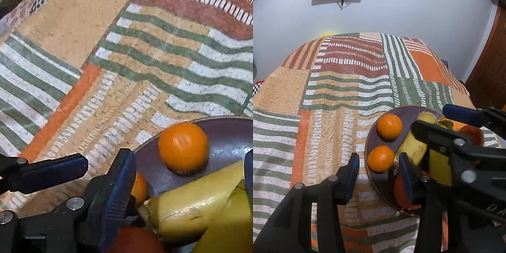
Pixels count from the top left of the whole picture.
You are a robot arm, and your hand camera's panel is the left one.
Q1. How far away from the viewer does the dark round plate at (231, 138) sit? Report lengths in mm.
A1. 183 mm, roughly.

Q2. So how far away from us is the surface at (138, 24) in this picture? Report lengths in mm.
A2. Around 286 mm.

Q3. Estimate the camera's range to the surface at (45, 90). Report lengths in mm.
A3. Close to 284 mm.

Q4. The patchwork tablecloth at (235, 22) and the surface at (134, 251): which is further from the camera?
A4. The patchwork tablecloth at (235, 22) is the more distant one.

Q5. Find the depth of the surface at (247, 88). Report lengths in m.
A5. 0.211 m.

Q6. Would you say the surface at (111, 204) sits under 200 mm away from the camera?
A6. Yes.

